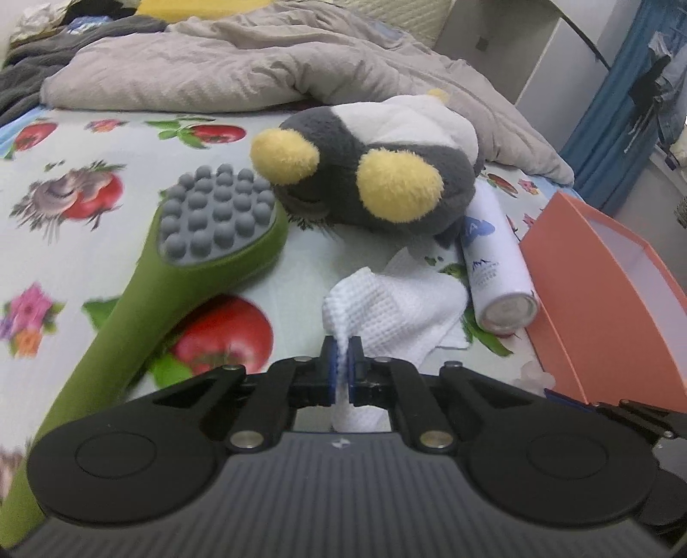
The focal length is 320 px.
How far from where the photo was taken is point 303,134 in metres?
0.242

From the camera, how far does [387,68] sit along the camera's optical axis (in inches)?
17.88

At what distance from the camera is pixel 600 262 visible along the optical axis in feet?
0.689

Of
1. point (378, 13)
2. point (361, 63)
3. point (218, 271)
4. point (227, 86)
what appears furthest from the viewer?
point (378, 13)

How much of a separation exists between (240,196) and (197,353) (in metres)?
0.107

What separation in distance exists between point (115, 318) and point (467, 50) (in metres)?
2.259

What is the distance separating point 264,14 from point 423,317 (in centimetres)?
86.8

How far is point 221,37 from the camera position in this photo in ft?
1.600

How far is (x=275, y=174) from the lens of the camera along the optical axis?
0.238 meters

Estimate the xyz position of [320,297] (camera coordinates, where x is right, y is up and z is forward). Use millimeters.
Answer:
(-16, -21, 236)

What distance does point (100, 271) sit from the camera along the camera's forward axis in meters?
0.184

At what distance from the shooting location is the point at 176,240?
173 millimetres

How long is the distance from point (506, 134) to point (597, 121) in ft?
6.410

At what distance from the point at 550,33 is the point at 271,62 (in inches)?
72.25

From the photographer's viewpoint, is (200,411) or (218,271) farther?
(218,271)

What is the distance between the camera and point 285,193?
0.303m

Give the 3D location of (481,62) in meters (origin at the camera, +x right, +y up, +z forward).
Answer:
(0.928, 1.385, 1.676)

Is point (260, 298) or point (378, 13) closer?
point (260, 298)

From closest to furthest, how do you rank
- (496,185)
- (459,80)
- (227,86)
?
(227,86) < (496,185) < (459,80)

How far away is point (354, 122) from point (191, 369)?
0.748 feet

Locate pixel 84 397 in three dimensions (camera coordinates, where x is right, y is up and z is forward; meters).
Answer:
(-0.129, -0.064, 0.112)

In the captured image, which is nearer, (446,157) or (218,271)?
(218,271)

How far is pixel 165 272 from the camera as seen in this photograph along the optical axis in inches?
6.64
